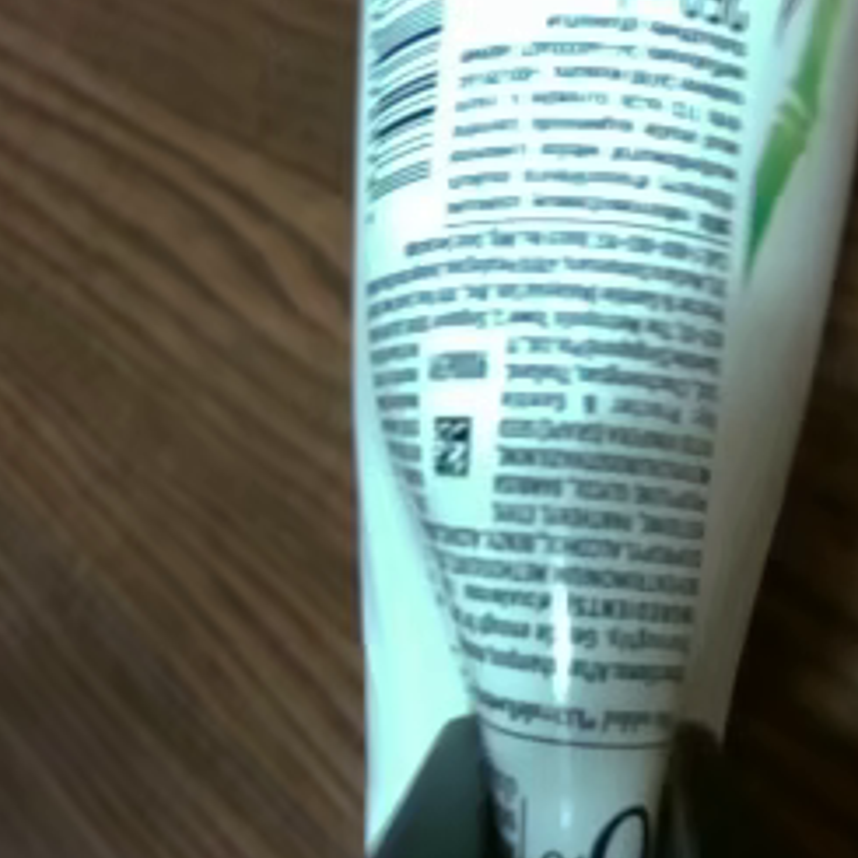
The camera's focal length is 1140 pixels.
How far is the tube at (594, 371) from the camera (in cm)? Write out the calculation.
Actual size ≈ 3.8 cm
Opposite edges: (356, 360), (810, 381)
Apparent size = √((810 - 356)² + (381 - 360)²) = 454 px
Depth = focal length · actual size / apparent size = 1140 · 3.8 / 454 = 9.5 cm
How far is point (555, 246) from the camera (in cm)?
8.5
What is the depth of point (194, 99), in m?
0.18
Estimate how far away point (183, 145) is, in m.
0.18
